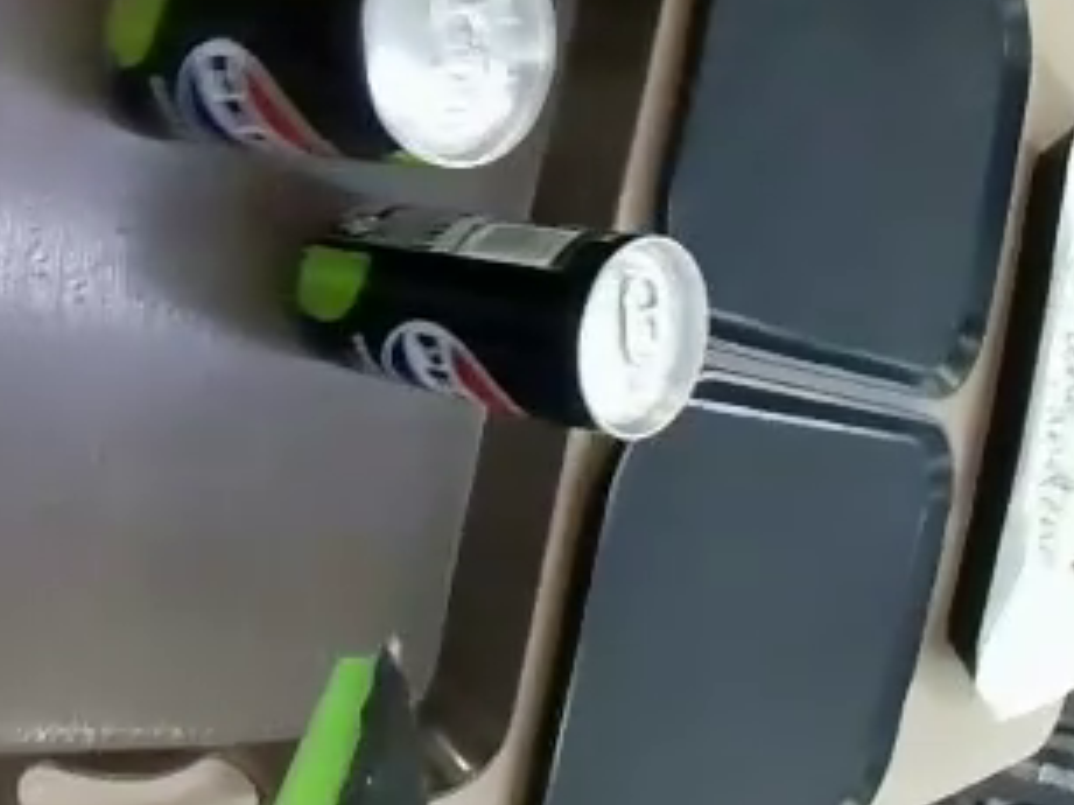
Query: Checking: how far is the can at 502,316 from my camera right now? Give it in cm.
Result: Somewhere near 31 cm.
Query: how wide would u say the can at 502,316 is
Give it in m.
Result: Probably around 0.05 m.
